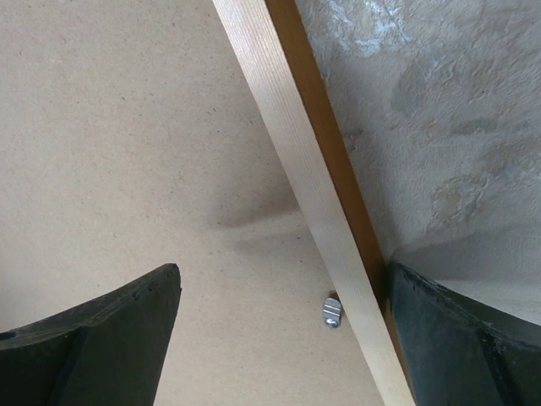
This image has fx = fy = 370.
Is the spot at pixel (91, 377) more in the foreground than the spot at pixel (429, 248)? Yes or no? yes
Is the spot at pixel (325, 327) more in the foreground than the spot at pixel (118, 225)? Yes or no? yes
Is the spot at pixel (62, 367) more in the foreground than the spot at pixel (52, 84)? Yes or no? yes
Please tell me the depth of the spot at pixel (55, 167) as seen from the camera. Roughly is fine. ~20 cm
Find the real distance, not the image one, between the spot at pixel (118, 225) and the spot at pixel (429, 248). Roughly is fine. ~16 cm
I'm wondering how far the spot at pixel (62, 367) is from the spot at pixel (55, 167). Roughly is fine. ~16 cm
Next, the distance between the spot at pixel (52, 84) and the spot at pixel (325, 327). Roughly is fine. ~17 cm
